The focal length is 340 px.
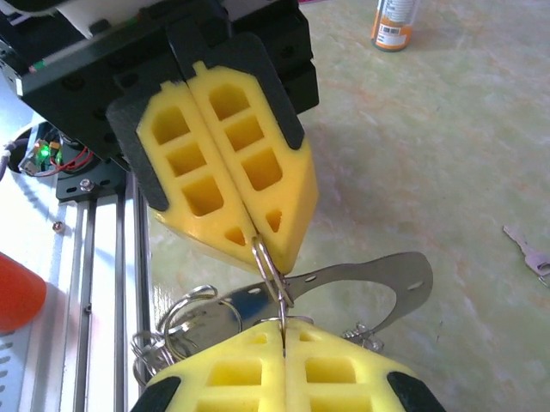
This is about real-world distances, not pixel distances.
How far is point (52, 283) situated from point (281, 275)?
29.3 centimetres

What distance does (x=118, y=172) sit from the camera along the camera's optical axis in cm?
35.9

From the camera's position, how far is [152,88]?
104 millimetres

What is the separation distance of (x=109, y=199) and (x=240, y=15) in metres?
0.292

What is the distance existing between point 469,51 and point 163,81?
1.693 ft

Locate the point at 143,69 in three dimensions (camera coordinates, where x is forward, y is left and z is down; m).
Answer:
(0.110, 0.044, -0.045)

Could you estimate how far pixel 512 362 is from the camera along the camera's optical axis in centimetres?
25.0

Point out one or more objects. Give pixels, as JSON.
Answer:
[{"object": "curved flat metal strip", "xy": [369, 278]}, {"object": "keyring", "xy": [271, 273]}]

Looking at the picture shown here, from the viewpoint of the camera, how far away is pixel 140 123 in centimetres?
10.1

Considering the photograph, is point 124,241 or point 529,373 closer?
point 529,373

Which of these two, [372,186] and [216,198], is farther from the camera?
[372,186]

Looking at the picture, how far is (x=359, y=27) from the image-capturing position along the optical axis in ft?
1.707

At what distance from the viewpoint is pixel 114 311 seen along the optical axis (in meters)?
0.288

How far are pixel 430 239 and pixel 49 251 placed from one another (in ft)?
1.191

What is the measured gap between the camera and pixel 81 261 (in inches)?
12.34

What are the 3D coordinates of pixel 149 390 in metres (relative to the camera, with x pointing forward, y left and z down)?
(0.060, 0.023, 0.033)

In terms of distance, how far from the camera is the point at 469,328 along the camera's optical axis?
0.265 metres

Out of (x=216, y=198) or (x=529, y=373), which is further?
(x=529, y=373)
